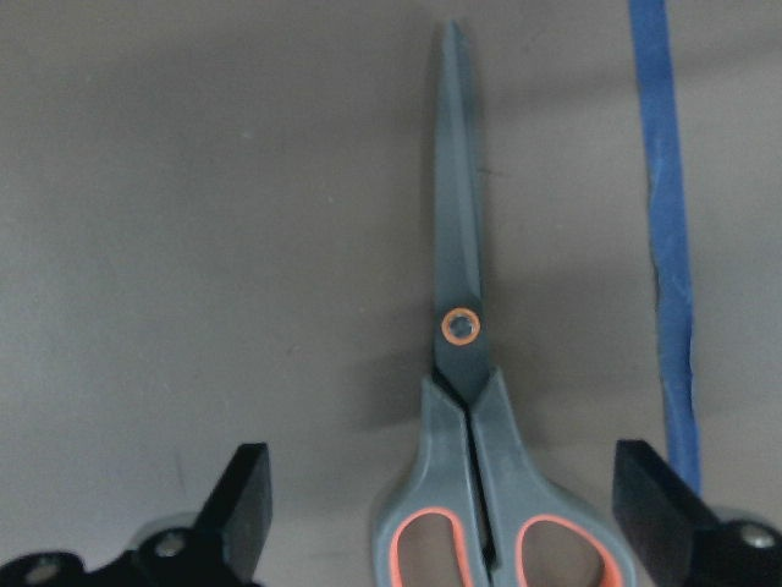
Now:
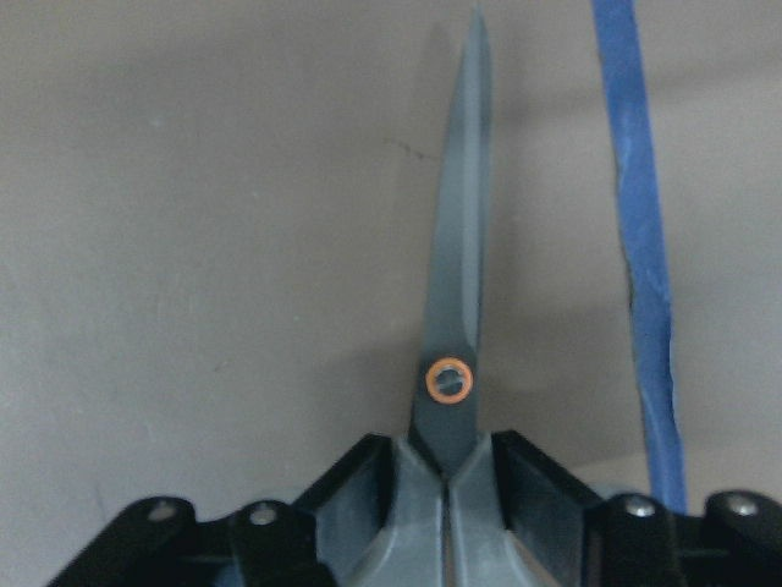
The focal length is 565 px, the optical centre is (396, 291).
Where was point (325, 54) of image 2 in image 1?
[397, 77]
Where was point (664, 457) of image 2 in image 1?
[681, 442]
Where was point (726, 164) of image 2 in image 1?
[745, 183]
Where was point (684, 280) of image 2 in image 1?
[705, 285]
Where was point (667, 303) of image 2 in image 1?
[689, 305]
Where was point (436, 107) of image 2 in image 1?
[493, 126]
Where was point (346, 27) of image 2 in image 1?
[416, 54]
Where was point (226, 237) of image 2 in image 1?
[303, 236]
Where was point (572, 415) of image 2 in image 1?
[601, 401]
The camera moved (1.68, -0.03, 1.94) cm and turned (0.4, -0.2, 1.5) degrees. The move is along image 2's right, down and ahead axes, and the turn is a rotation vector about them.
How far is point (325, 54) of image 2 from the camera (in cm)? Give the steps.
Match in image 1: (397, 77)
Lens distortion: small
With the camera's turn undone = (397, 77) rotated by (-0.4, 0.2, -1.5) degrees = (393, 82)
Disparity in x = 393 - 325 = 68 px
Pixels from centre = 393 - 396 = -3 px
Depth = (focal length · move right - pixels from centre · move ahead) / disparity = (565 · 1.68 - (-3) · 1.94) / 68 = (949.2 - (-5.82)) / 68 = 955.02 / 68 = 14.0 cm
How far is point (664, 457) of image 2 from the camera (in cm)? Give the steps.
Match in image 1: (681, 442)
Lens distortion: small
With the camera's turn undone = (681, 442) rotated by (-0.4, 0.2, -1.5) degrees = (688, 439)
Disparity in x = 688 - 664 = 24 px
Pixels from centre = 688 - 396 = 292 px
Depth = (focal length · move right - pixels from centre · move ahead) / disparity = (565 · 1.68 - 292 · 1.94) / 24 = (949.2 - 566.48) / 24 = 382.72 / 24 = 15.9 cm
